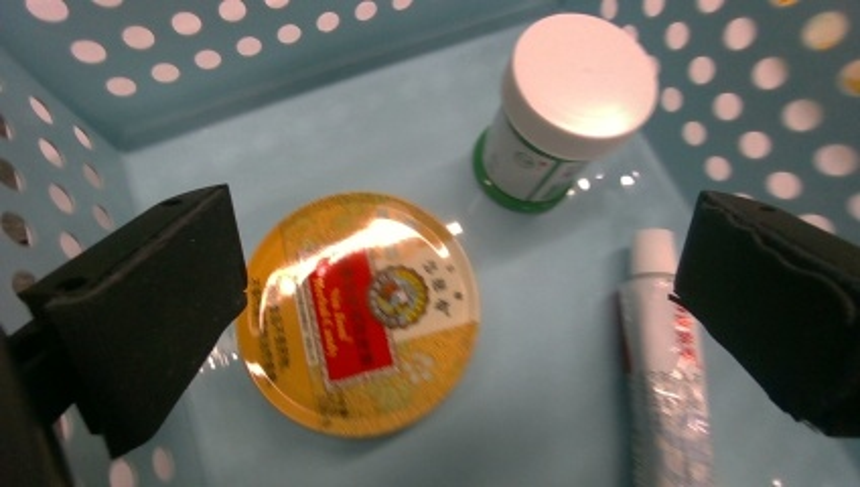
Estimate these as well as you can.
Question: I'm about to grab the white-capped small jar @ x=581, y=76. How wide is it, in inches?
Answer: 1.4 in

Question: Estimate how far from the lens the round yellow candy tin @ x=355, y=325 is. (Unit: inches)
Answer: 4.9 in

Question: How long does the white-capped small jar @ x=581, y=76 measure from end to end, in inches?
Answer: 2.5 in

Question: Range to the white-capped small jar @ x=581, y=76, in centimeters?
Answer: 11.6 cm

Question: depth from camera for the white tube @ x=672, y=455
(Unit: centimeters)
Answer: 12.2 cm

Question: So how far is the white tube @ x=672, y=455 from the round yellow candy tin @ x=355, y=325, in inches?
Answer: 3.8 in

